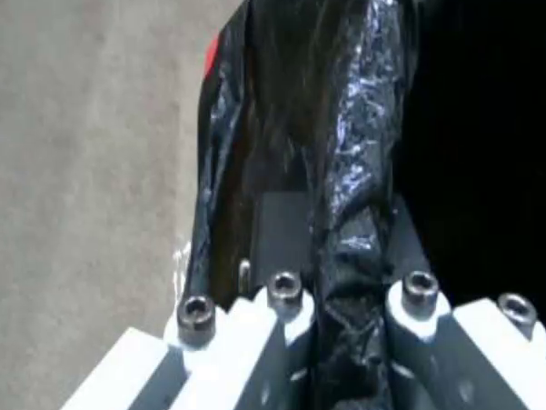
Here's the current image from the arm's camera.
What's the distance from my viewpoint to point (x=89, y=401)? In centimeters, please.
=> That's 7.4 centimeters.
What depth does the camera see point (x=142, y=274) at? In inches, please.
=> It's 21.6 inches away.
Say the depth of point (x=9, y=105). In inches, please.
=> That's 24.6 inches.
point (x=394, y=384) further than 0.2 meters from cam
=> no
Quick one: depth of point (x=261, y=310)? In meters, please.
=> Close to 0.090 meters.
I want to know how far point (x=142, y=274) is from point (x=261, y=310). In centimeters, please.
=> Estimated: 48.7 centimeters.
